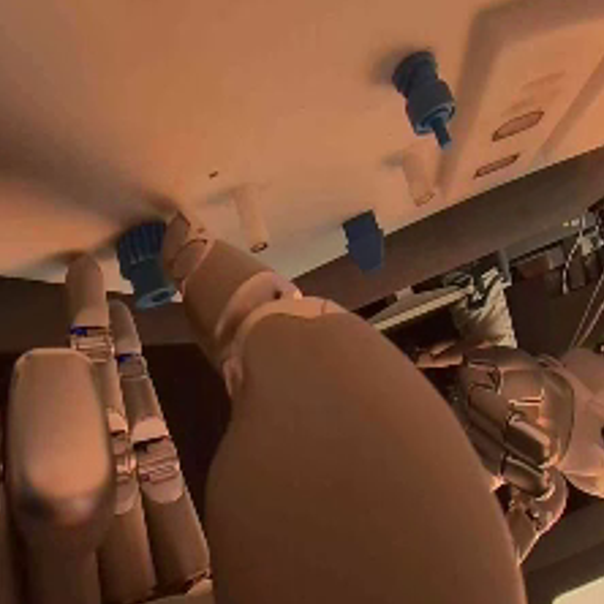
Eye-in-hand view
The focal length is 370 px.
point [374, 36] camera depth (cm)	8.6
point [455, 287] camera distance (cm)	157.8
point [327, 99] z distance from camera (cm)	10.3
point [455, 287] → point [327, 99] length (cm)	161.9
